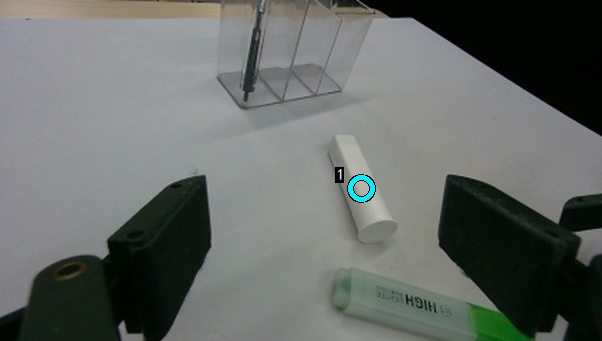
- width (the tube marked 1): 24mm
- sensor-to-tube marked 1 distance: 214mm
